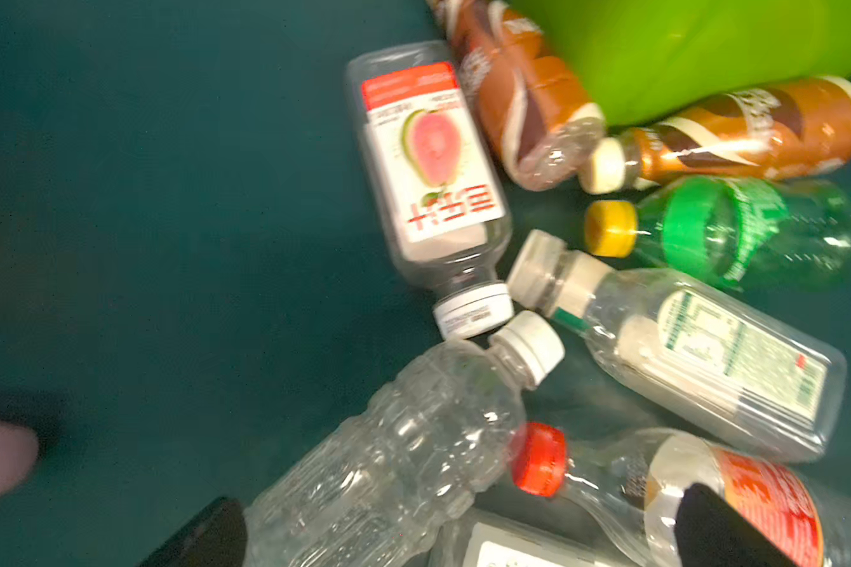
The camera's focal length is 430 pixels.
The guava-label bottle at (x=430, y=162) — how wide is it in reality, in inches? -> I'd put it at 2.5 in.
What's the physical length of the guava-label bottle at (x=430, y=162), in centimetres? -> It comes to about 15.6 cm.
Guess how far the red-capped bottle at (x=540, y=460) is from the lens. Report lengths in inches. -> It's roughly 7.6 in from the lens.
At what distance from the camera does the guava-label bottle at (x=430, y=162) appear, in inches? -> Looks like 8.6 in.
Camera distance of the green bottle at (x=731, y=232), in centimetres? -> I'd say 22.0 cm.
